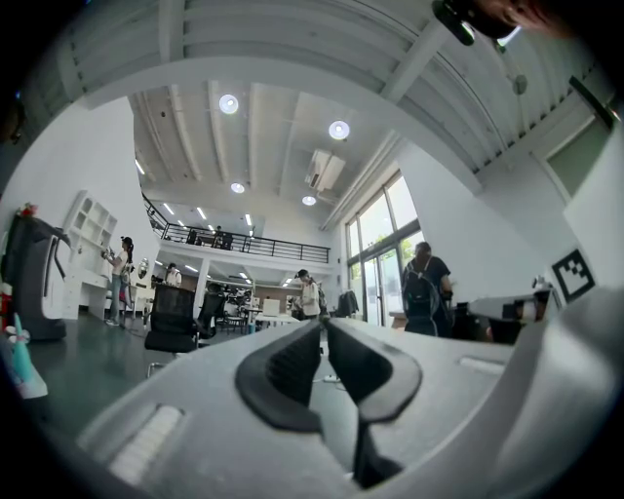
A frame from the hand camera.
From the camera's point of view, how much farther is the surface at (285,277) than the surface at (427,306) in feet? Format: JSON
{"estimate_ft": 19.6}

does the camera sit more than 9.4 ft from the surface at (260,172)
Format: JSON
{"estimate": true}

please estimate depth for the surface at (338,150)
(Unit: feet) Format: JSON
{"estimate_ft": 14.3}

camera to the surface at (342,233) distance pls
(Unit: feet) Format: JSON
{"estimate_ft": 20.0}

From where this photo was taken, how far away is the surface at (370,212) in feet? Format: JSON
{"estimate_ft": 16.0}

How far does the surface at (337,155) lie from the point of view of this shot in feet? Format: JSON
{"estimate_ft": 14.9}

